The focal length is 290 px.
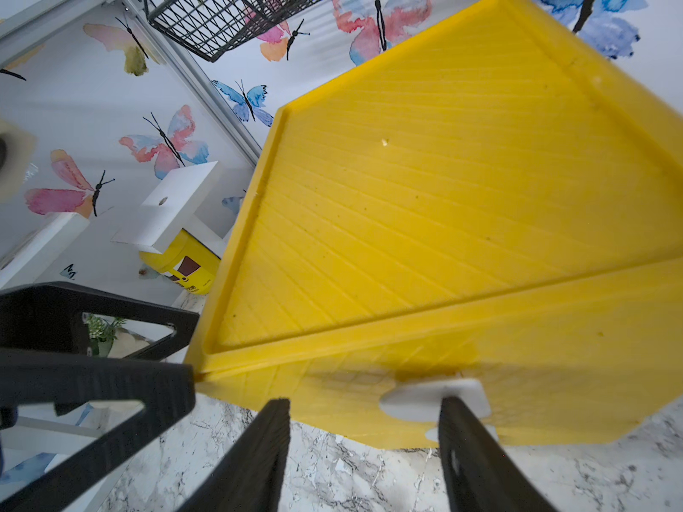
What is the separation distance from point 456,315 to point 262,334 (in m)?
0.071

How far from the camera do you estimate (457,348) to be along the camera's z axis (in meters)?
0.085

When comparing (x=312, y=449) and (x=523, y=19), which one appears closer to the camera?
(x=523, y=19)

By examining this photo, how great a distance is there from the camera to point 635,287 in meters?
0.064

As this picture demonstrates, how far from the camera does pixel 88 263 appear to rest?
0.517 meters

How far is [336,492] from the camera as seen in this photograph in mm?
269

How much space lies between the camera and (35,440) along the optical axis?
382 millimetres

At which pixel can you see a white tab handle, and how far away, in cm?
[415,398], 10.0 cm

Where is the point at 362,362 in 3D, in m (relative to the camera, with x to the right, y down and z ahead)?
(0.007, 0.033, 0.095)

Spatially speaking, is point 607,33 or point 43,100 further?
point 43,100

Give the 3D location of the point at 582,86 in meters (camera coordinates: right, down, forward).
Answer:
(0.091, -0.060, 0.103)

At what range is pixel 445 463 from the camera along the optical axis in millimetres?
89

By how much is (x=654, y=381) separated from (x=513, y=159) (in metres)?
0.089

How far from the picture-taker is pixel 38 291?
0.137 metres

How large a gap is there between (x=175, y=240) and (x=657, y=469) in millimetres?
558

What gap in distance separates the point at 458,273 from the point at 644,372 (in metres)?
0.073

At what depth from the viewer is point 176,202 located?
0.416 meters

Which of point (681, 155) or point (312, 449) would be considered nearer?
point (681, 155)
